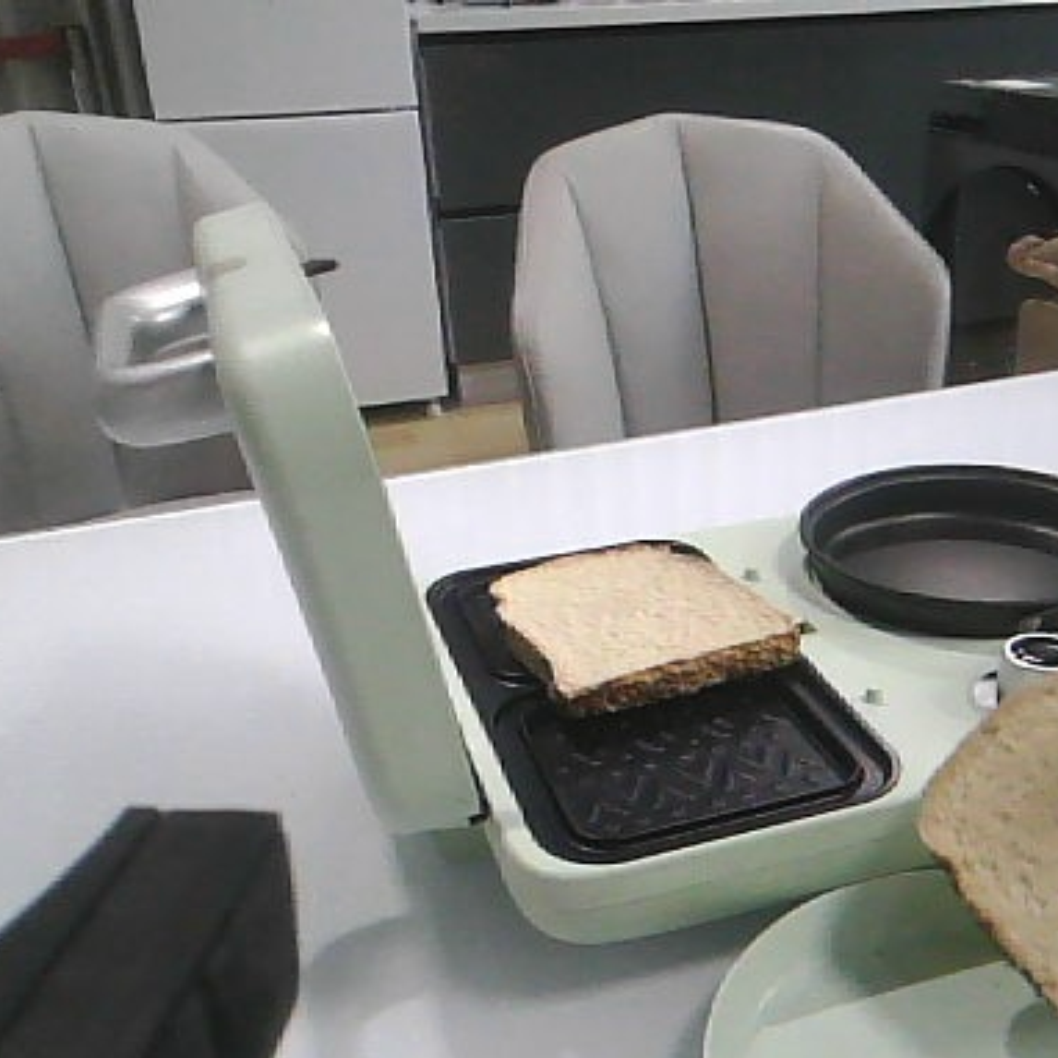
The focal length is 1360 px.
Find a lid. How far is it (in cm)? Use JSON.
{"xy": [286, 389], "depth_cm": 35.2}
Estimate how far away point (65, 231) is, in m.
1.608
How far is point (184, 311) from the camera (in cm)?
47.7
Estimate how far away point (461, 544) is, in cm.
83.2
